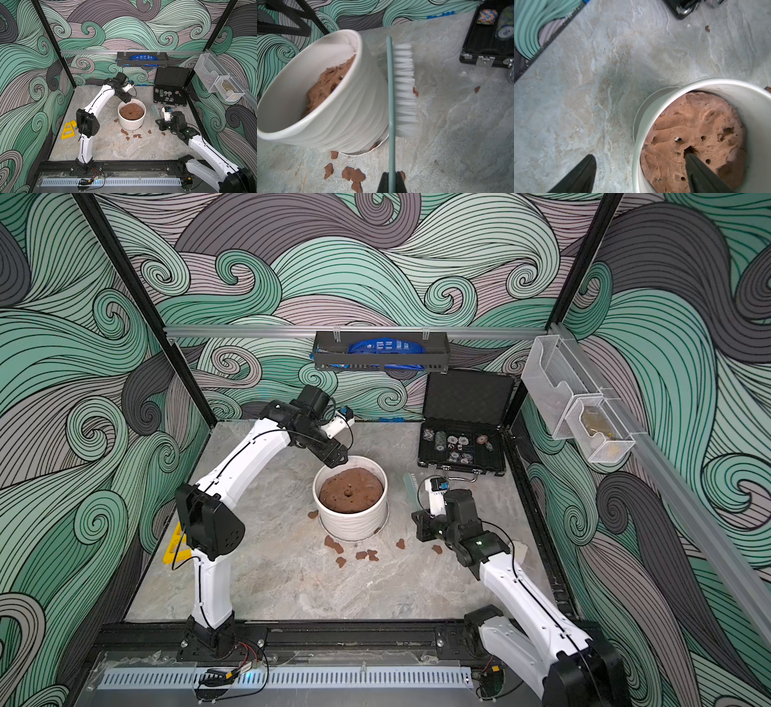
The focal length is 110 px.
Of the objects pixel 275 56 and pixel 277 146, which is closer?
pixel 277 146

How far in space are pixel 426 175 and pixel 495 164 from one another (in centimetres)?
10.9

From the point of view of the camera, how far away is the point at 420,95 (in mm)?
252

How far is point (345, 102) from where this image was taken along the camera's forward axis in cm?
12.3

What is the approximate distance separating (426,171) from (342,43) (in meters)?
0.27

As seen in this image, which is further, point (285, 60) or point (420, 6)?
point (285, 60)

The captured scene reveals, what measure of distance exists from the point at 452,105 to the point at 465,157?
3.46 inches

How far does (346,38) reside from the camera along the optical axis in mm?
197

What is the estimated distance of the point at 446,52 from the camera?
0.874 ft

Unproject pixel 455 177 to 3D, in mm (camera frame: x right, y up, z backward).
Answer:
(118, -127, -179)

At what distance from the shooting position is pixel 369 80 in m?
0.14

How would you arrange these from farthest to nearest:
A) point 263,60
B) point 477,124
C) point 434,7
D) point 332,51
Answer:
point 263,60
point 434,7
point 332,51
point 477,124

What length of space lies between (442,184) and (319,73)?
0.31m

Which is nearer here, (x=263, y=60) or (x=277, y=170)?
(x=277, y=170)

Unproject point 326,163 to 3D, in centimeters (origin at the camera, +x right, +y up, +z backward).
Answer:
(-15.2, -16.1, -28.5)

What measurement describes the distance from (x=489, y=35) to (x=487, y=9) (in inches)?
3.18

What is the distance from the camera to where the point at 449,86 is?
234 millimetres

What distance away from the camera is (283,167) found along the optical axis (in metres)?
0.34

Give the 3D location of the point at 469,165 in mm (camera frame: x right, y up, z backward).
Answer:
(141, -108, -178)

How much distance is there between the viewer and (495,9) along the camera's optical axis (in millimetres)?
253

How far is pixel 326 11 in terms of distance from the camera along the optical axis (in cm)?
58.2

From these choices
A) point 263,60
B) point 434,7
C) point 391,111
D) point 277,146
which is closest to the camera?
point 391,111

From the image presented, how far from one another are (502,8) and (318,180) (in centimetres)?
59.5
